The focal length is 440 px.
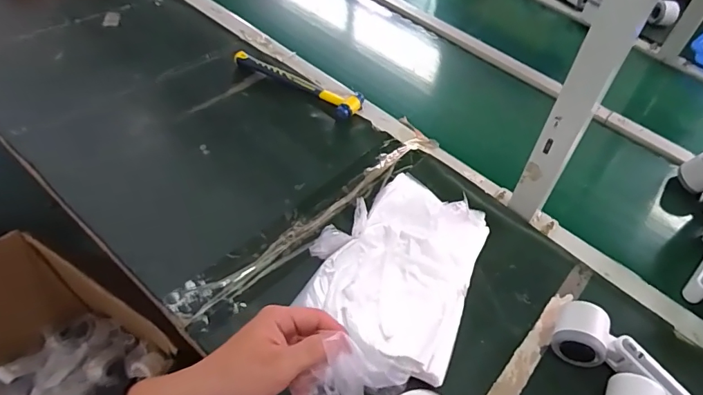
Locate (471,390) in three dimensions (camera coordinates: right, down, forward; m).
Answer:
(0.133, 0.212, 0.471)

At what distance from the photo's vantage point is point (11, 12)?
0.901 metres

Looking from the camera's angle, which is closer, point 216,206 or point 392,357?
point 392,357

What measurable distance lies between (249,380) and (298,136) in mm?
440

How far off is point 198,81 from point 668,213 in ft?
2.769

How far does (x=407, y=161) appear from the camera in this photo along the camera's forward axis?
0.673 metres

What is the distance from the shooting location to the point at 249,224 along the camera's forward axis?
612 mm

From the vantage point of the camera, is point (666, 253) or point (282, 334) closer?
point (282, 334)

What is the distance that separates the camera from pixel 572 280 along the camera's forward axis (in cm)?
55.4

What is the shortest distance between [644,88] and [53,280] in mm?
1421

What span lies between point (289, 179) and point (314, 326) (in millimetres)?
319

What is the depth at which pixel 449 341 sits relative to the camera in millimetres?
470

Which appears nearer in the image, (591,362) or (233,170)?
(591,362)

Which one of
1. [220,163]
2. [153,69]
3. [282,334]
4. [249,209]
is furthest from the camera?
[153,69]

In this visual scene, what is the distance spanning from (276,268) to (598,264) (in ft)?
1.432

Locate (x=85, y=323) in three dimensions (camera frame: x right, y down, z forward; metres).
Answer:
(-0.617, 0.299, 1.157)

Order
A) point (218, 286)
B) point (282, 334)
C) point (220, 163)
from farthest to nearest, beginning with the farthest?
1. point (220, 163)
2. point (218, 286)
3. point (282, 334)

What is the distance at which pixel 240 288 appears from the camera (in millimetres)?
550

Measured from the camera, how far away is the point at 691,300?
0.542 m

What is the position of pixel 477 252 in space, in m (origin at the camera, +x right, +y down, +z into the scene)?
(0.161, 0.069, 0.540)

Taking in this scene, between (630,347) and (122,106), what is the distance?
0.795 meters

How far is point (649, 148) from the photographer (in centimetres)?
73.5

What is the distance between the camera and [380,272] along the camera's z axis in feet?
1.630
